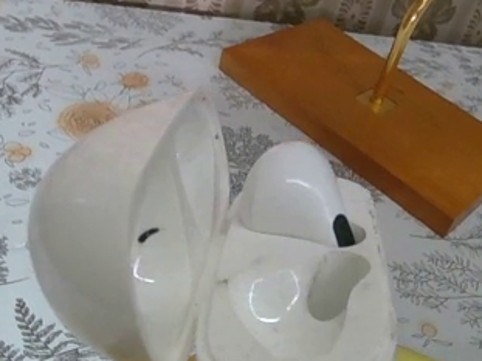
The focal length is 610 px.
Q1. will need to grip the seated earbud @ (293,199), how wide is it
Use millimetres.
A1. 13 millimetres.

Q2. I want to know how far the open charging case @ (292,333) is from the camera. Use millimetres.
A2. 60 millimetres.

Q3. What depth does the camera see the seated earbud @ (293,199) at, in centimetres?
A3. 7.6 centimetres.

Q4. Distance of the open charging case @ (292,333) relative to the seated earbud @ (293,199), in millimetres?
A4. 20 millimetres.

